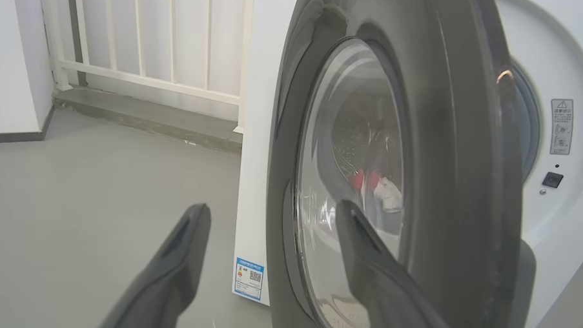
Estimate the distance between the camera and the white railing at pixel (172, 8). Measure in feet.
3.8 feet
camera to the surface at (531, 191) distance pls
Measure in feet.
1.6 feet
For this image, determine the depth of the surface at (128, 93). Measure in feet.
4.9 feet
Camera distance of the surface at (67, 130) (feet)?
4.6 feet
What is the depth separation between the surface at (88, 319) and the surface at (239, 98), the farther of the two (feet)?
2.1 feet
